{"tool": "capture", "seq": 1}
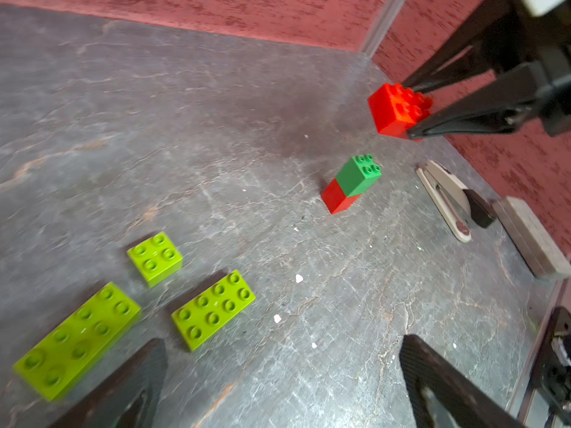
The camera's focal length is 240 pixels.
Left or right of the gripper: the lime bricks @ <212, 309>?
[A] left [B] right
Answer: A
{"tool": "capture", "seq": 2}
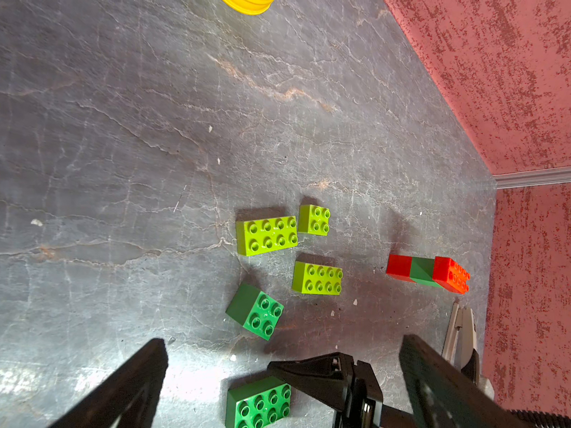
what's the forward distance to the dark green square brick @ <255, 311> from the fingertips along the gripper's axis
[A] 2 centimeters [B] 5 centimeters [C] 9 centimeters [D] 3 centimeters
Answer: C
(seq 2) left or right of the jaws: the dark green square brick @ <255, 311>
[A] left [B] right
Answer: A
